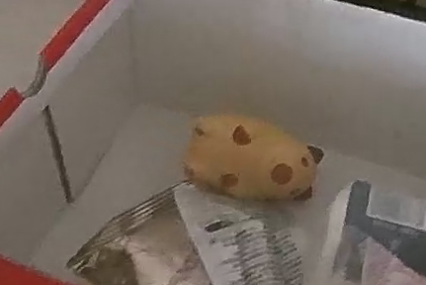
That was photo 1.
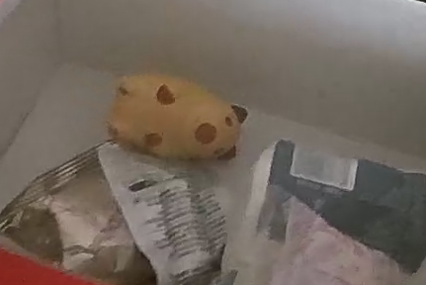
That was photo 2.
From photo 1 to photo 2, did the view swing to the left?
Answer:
No
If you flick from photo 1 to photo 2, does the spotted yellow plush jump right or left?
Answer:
Left
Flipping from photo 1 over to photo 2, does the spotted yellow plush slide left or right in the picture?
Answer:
Left
